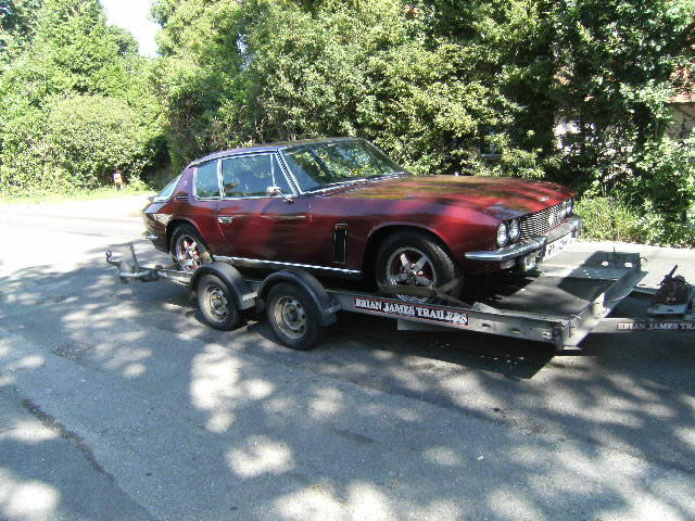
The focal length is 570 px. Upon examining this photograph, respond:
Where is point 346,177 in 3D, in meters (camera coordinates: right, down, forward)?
(-0.01, -0.85, 5.76)

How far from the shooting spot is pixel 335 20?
14.6m

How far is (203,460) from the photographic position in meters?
3.65

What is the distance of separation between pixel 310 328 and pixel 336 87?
32.5 ft

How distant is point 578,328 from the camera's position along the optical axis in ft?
12.8

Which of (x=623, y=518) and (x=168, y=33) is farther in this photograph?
(x=168, y=33)

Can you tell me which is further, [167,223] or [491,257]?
[167,223]

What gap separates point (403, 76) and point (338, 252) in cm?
861

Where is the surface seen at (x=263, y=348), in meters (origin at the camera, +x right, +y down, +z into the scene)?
(-0.82, 0.86, 5.52)

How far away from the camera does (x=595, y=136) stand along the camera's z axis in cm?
1050

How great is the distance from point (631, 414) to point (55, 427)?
414 cm

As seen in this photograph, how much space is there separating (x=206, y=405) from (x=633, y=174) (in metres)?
8.99

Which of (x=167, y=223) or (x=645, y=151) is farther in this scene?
(x=645, y=151)

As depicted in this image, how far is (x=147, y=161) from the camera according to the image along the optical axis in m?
29.6

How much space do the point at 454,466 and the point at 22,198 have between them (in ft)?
103

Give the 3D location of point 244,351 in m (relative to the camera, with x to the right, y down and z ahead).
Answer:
(-1.00, 0.88, 5.52)

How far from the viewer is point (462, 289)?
14.9 feet

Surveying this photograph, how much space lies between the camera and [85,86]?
1499 inches

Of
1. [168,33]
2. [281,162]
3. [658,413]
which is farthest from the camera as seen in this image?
[168,33]

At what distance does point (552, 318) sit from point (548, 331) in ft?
0.42

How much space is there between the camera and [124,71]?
4022cm

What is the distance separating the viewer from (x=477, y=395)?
13.8ft

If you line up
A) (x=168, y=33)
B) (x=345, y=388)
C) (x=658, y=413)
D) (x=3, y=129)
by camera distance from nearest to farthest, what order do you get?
(x=658, y=413), (x=345, y=388), (x=3, y=129), (x=168, y=33)
